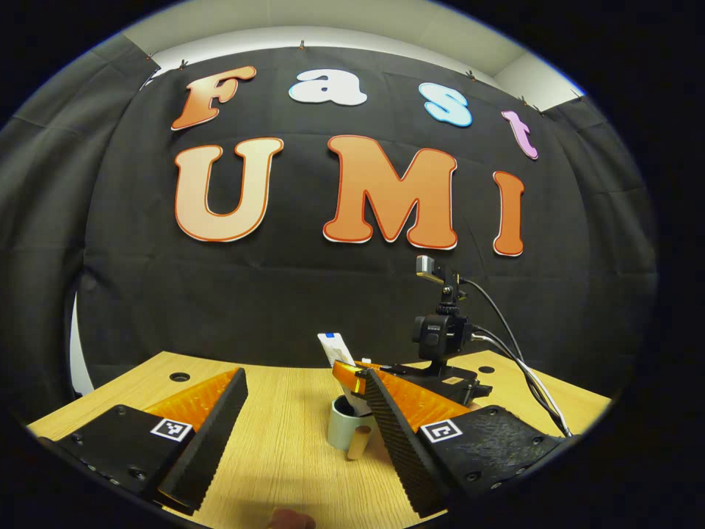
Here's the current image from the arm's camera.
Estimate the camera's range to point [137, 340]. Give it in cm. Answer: 46.2 centimetres
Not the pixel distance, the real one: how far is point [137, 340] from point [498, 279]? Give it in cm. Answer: 112.9 centimetres
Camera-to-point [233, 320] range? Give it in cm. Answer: 53.2 centimetres
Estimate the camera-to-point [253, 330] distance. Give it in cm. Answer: 54.6 centimetres
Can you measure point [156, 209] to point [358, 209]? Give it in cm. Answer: 55.9 centimetres
